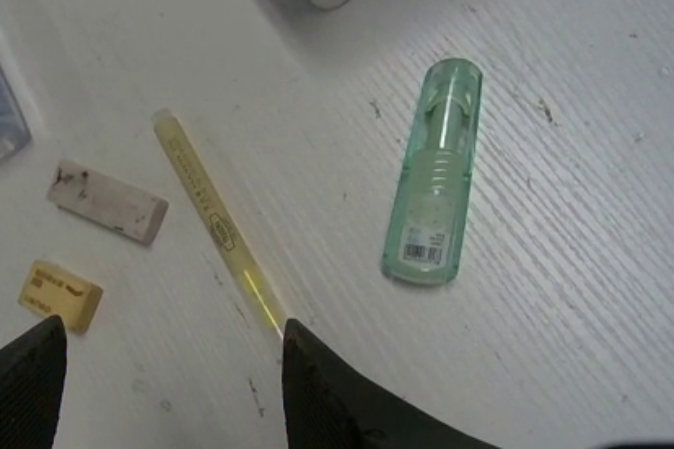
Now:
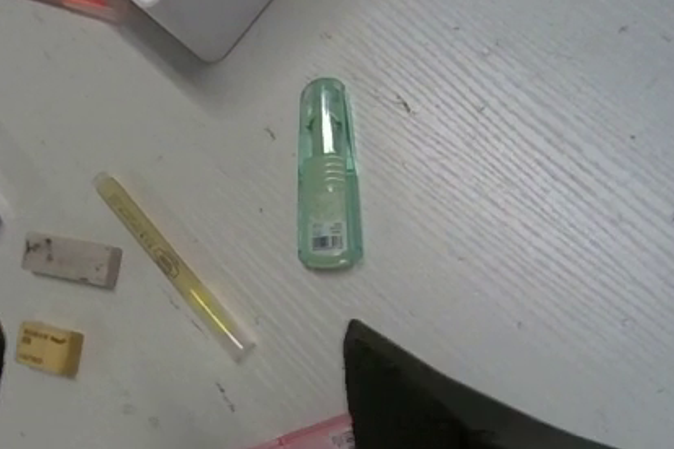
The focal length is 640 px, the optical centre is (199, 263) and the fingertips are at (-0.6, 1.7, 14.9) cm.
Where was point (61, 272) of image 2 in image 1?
[92, 214]
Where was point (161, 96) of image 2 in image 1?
[253, 36]
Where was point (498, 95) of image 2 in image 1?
[665, 127]
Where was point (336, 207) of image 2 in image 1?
[442, 215]
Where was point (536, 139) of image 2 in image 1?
out of view
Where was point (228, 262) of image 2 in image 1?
[292, 246]
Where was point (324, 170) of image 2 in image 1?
[434, 167]
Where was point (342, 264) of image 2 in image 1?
[430, 281]
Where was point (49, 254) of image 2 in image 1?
[83, 190]
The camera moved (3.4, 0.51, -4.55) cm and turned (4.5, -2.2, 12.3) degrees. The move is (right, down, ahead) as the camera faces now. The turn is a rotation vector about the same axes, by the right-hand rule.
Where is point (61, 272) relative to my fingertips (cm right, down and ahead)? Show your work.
Match in image 1: (92, 214)
Lens distortion: small
With the camera's turn undone = (92, 214) rotated by (-4.5, 2.2, -12.3) degrees = (115, 285)
Shift in x = 115 - 61 = 54 px
Pixels from centre = 115 - 199 = -84 px
Depth = (focal length * move right - pixels from centre * move ahead) / shift = (640 * 3.4 - (-84) * (-4.55)) / 54 = (2176 - 382.2) / 54 = 1793.8 / 54 = 33.2 cm
Right of the camera = (x - centre x) * depth / focal length = (61 - 199) * 33.2 / 640 = -7.2 cm
Down from the camera = (y - centre y) * depth / focal length = (272 - 263) * 33.2 / 640 = 0.5 cm
Offset = (right, down, depth) - fingertips = (-7.2, 0.5, 33.2) - (-0.6, 1.7, 14.9) = (-6.6, -1.2, 18.3) cm
Is that point where the fingertips would close? no
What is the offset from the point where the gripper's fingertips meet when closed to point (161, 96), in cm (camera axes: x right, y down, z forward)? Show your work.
Match in image 1: (253, 36)
Lens distortion: small
With the camera's turn undone = (253, 36) rotated by (-4.5, 2.2, -12.3) degrees = (233, 82)
Shift in x = 233 - 161 = 72 px
Pixels from centre = 233 - 199 = 34 px
Depth = (focal length * move right - pixels from centre * move ahead) / shift = (640 * 3.4 - 34 * (-4.55)) / 72 = (2176 - (-154.7)) / 72 = 2330.7 / 72 = 32.4 cm
Right of the camera = (x - centre x) * depth / focal length = (161 - 199) * 32.4 / 640 = -1.9 cm
Down from the camera = (y - centre y) * depth / focal length = (96 - 263) * 32.4 / 640 = -8.5 cm
Offset = (right, down, depth) - fingertips = (-1.9, -8.5, 32.4) - (-0.6, 1.7, 14.9) = (-1.3, -10.2, 17.5) cm
Is that point where the fingertips would close? no
